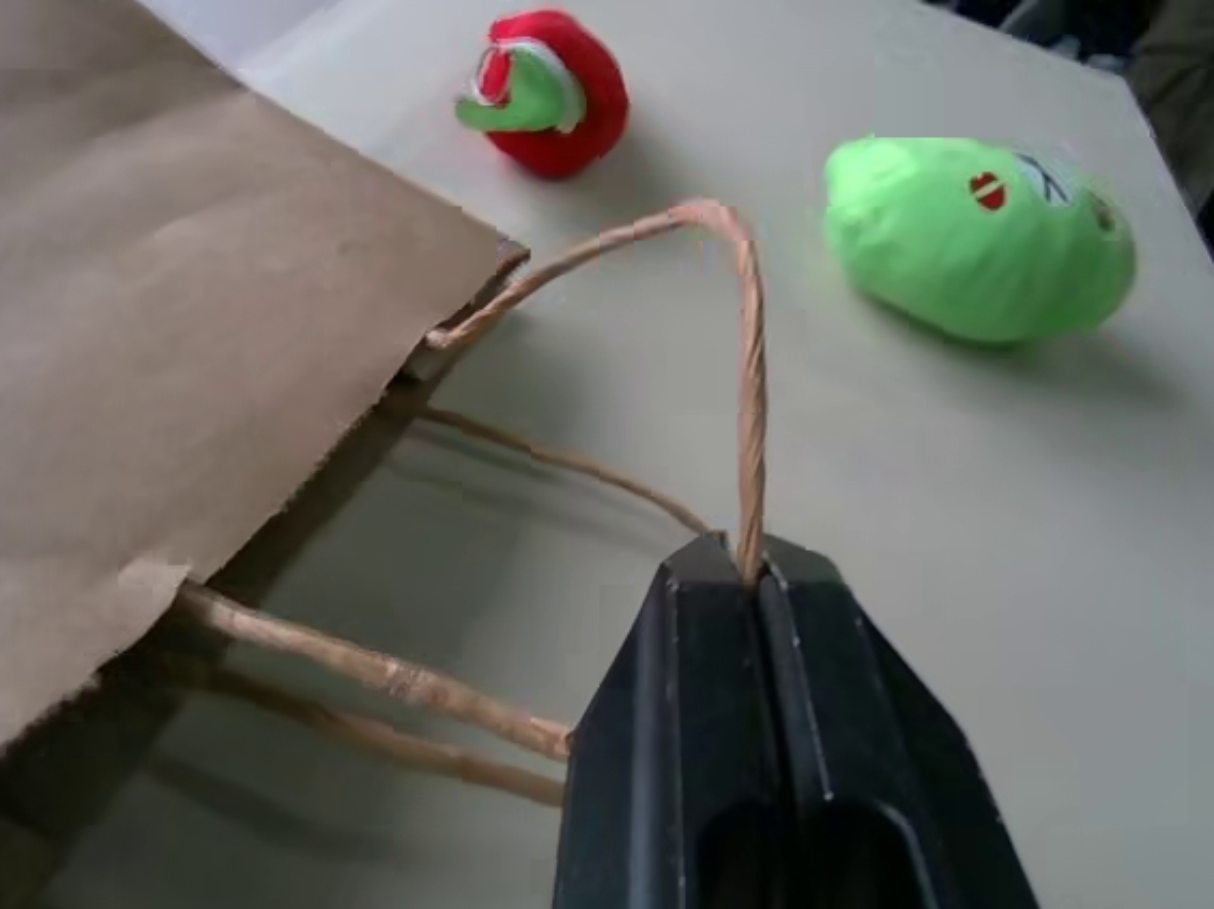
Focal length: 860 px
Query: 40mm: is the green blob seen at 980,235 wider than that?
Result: Yes
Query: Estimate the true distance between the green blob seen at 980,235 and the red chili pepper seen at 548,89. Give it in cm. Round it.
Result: 13cm
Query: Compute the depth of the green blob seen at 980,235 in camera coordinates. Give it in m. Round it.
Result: 0.24m
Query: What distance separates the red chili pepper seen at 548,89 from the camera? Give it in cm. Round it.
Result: 24cm
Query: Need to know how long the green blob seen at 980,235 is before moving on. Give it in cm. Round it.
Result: 9cm
